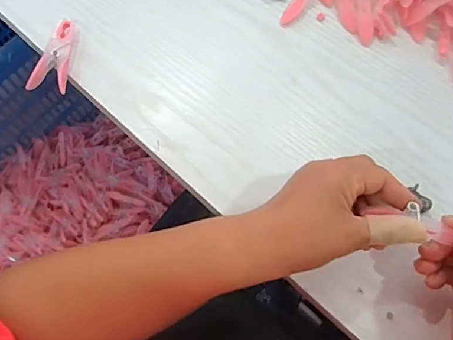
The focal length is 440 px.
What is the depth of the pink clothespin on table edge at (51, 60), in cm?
42.0
